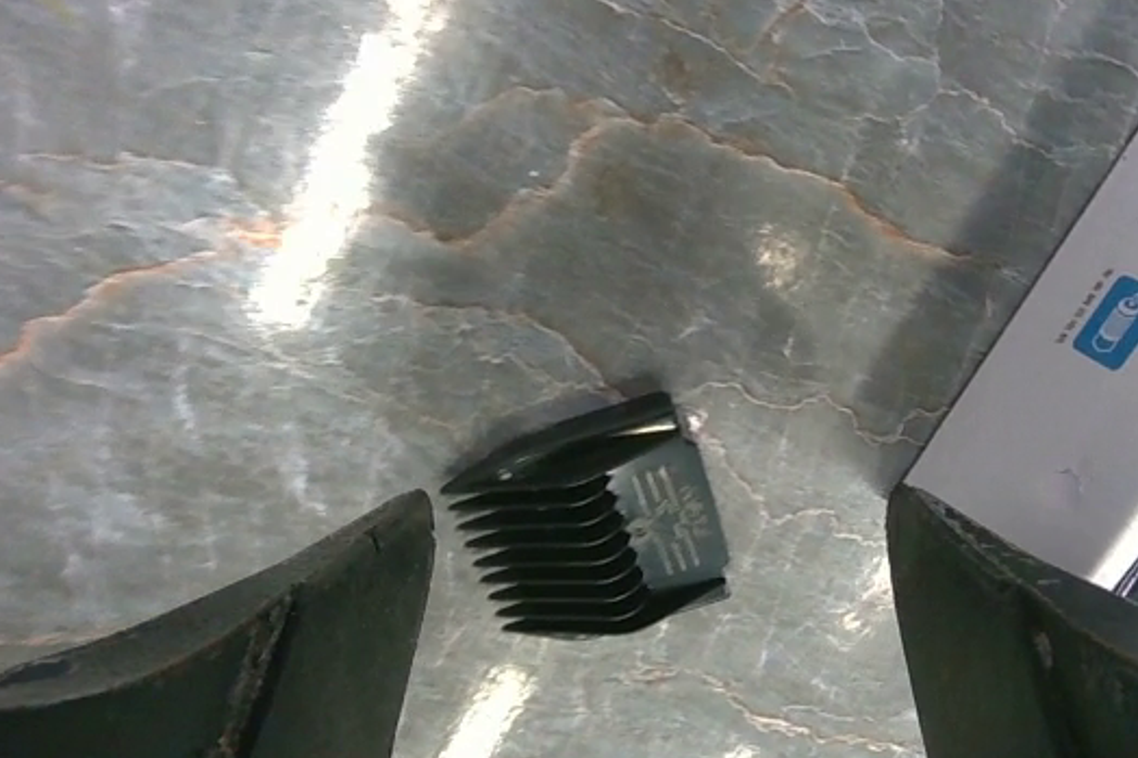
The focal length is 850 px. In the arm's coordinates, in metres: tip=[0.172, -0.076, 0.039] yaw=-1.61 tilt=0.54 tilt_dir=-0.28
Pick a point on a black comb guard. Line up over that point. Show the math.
Black comb guard: at (591, 518)
Spot straight below the gripper: (641, 453)
Error right in the image ≈ -0.012 m
Error up in the image ≈ -0.012 m
Image right, in the arm's axes = (cos(yaw), sin(yaw)) = (cos(-1.61), sin(-1.61)) = (-0.039, -0.999)
Image up, in the arm's axes = (-sin(yaw), cos(yaw)) = (0.999, -0.039)
Move = error right × image right + error up × image up = -0.012 × (-0.039, -0.999) + (-0.012) × (0.999, -0.039) = (-0.012, 0.012) m
Target = tip + move = (0.172, -0.076) + (-0.012, 0.012) = (0.160, -0.064) m
Length of the move = √((-0.012)² + 0.012²) = 0.017 m
Lined up to begin with (within 0.02 m)? 0.017 < 0.02, so yes
